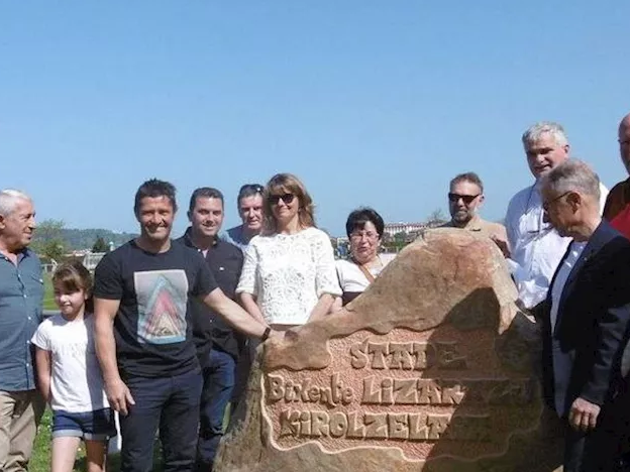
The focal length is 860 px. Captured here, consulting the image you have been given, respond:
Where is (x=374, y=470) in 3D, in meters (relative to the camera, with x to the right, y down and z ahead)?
(0.30, 1.20, 4.32)

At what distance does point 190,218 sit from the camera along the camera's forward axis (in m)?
5.37

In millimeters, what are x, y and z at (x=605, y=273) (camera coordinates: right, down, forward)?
(1161, 156, 3498)

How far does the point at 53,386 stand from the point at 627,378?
280 cm

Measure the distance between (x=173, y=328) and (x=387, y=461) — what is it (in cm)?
128

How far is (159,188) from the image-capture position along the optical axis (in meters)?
4.29

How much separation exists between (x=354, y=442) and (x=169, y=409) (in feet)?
3.22

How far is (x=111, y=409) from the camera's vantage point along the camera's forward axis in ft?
14.6

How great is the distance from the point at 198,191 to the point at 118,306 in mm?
1273

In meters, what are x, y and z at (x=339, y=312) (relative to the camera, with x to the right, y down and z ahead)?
(0.13, 0.40, 4.49)

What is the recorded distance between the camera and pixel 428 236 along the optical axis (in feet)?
14.4

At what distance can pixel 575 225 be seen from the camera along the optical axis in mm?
3607

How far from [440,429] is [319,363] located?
2.33ft

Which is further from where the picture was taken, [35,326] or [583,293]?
[35,326]

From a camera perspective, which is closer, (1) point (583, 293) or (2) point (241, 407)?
(1) point (583, 293)

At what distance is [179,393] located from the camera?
4371 mm

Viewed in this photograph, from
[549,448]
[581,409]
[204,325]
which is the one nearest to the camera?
[581,409]

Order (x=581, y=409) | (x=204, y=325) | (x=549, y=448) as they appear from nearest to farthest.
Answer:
1. (x=581, y=409)
2. (x=549, y=448)
3. (x=204, y=325)

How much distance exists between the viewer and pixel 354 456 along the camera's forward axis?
171 inches

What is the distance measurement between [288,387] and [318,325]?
371mm

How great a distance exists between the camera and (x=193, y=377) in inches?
175

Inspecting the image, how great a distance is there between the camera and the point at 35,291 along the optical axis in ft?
15.3
